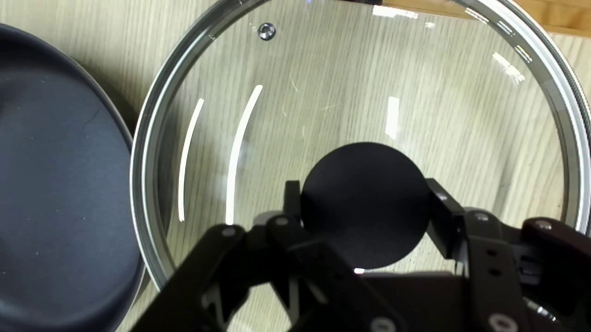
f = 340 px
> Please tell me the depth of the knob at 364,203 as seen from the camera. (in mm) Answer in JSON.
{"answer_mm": 147}
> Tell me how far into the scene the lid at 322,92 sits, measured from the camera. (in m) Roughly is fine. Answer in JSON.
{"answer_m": 0.27}
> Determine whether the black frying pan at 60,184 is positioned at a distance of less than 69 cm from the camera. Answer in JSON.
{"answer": true}
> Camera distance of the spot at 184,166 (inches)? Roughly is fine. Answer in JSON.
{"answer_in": 12}
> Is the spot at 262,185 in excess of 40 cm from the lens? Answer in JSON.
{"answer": false}
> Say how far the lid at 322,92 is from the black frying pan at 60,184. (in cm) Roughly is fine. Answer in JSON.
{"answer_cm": 25}
